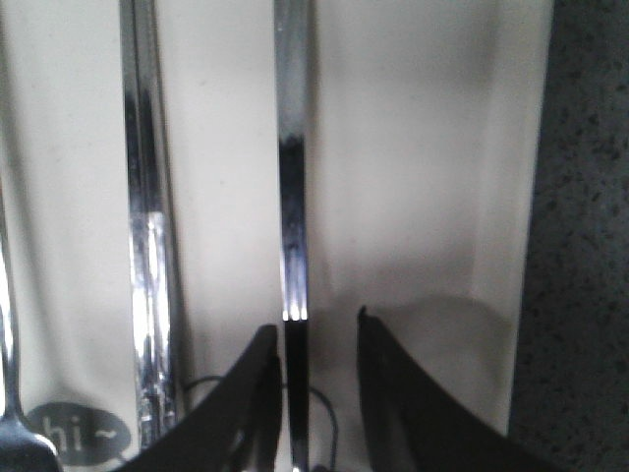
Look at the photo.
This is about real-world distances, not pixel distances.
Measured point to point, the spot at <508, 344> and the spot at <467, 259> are 2.5 centimetres apart.
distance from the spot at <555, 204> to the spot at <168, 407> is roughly 11.6 centimetres
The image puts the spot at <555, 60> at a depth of 12.2 centimetres.
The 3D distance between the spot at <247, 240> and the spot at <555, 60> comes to 9.1 centimetres.
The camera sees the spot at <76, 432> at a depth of 13.8 centimetres.
